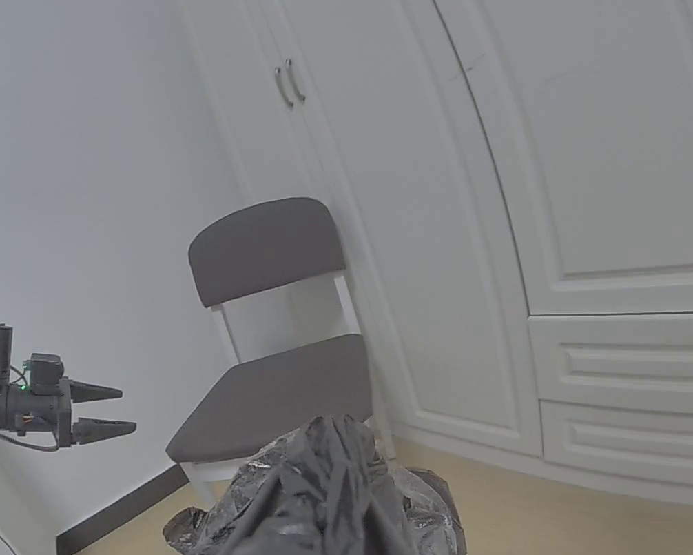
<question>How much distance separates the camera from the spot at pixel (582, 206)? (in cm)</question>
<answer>Somewhere near 50.2 centimetres.</answer>
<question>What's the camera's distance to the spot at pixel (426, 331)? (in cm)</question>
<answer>Depth: 82.3 centimetres.</answer>
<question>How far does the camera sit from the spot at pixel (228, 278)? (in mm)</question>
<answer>Maybe 860 millimetres.</answer>
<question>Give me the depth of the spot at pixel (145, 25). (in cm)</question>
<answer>Roughly 105.7 centimetres from the viewpoint.</answer>
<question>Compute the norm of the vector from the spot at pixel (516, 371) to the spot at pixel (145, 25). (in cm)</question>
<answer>Just about 164.0 centimetres.</answer>
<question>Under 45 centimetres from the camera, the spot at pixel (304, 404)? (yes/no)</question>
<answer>No</answer>
